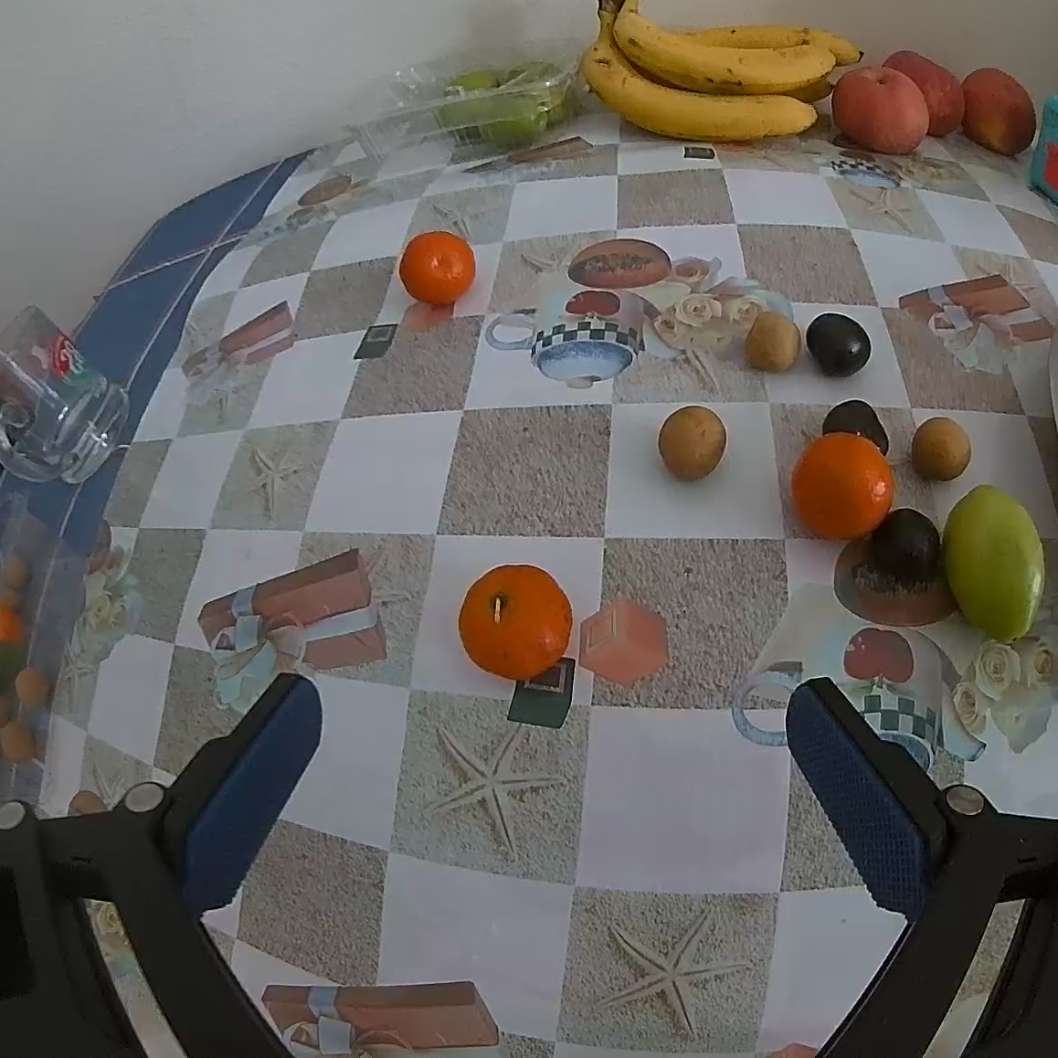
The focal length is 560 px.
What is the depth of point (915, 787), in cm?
6.4
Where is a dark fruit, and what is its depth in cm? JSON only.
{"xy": [836, 338], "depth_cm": 20.6}
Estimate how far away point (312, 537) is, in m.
0.237
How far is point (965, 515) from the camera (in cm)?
15.4
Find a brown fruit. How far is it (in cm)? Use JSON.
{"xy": [693, 437], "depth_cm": 19.5}
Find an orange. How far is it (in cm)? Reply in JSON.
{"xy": [841, 474], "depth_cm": 16.8}
